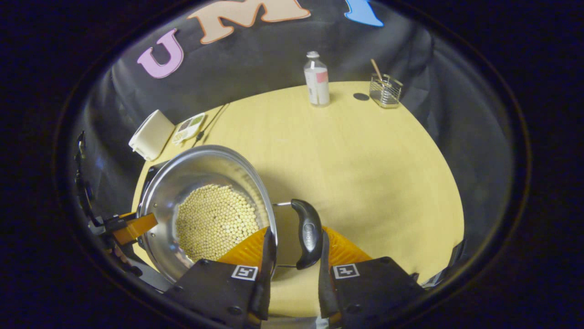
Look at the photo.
In this picture, how far from the camera is the spot at pixel 358,133 in centimeters? Answer in a sentence. Answer: The distance from the camera to the spot at pixel 358,133 is 33.2 cm.
What distance separates the spot at pixel 209,180 from the camera in centimeters? Answer in a sentence. Answer: Along the camera's viewing axis, the spot at pixel 209,180 is 21.6 cm out.
What is the distance between the camera and the spot at pixel 414,197 in centimeters? Answer in a sentence. Answer: Relative to the camera, the spot at pixel 414,197 sits at a depth of 22.3 cm.
Could you estimate how far the spot at pixel 313,200 is from the camera in centimeters? Answer in a sentence. Answer: The estimated depth of the spot at pixel 313,200 from the camera is 26.9 cm.
How far away from the viewer does the spot at pixel 286,87 sit in centimeters? Answer in a sentence. Answer: The distance between the lens and the spot at pixel 286,87 is 50.7 cm.
What's the range from the camera to the spot at pixel 360,156 in centimeters? Answer in a sentence. Answer: The distance from the camera to the spot at pixel 360,156 is 29.8 cm.
What depth does the camera see the spot at pixel 365,184 at in centimeters? Answer in a sentence. Answer: The distance between the lens and the spot at pixel 365,184 is 26.3 cm.
